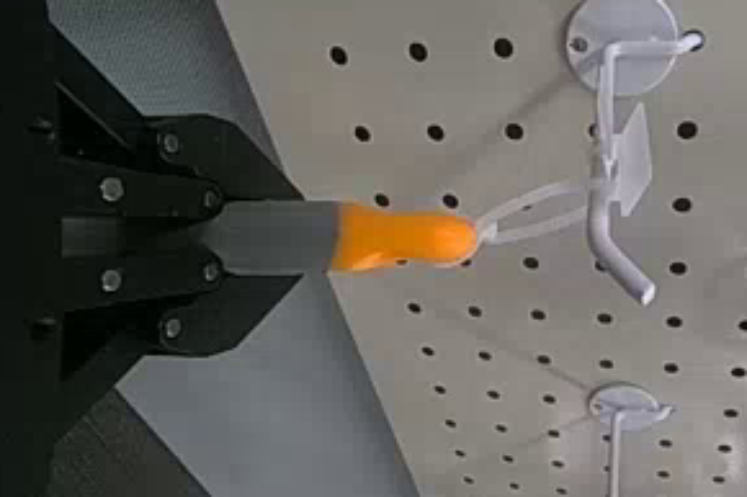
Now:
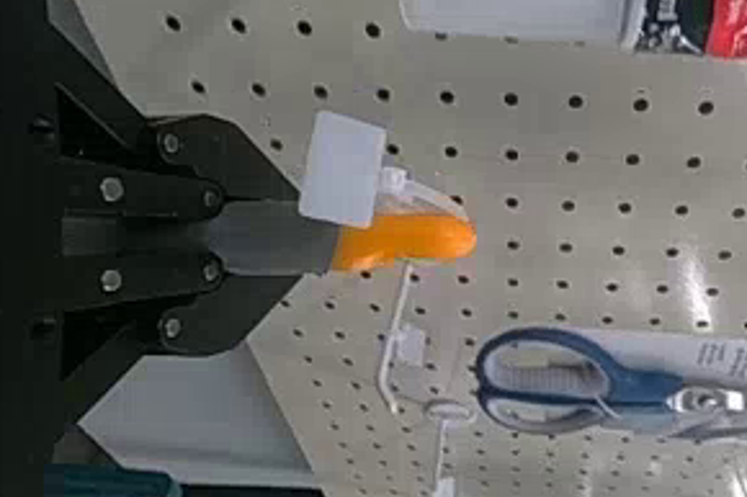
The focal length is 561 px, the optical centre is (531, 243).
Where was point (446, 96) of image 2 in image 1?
[676, 266]
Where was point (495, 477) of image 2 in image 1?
out of view
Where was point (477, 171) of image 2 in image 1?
[702, 340]
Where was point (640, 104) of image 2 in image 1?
out of view
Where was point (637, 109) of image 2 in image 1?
out of view
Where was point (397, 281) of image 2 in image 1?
[588, 441]
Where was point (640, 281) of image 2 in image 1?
out of view
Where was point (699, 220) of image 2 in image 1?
out of view
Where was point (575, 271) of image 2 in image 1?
out of view
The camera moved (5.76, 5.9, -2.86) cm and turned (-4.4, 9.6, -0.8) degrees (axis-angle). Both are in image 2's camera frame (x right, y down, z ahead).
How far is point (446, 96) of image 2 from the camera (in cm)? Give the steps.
Same point in image 1: (676, 266)
Lens distortion: small
With the camera's turn undone = (676, 266) rotated by (4.4, -9.6, 0.8) degrees = (579, 224)
Disparity in x = 579 - 446 = 133 px
Pixels from centre = 579 - 531 = 48 px
Depth = (focal length × move right - pixels from centre × move ahead) / disparity = (561 × 5.76 - 48 × (-2.86)) / 133 = (3231.36 - (-137.28)) / 133 = 3368.64 / 133 = 25.3 cm
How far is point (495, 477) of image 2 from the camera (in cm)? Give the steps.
Same point in image 1: out of view, so can't triangulate
Estimated depth ≈ 49.2 cm
